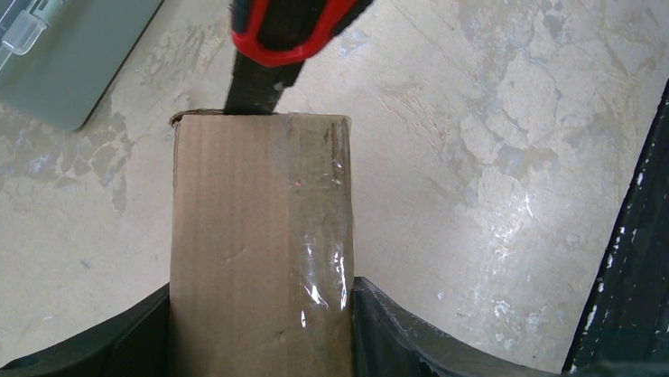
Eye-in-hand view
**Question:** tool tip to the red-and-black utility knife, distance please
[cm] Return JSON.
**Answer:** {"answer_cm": 8.9}

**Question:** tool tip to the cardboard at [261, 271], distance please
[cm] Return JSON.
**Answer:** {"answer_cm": 2.7}

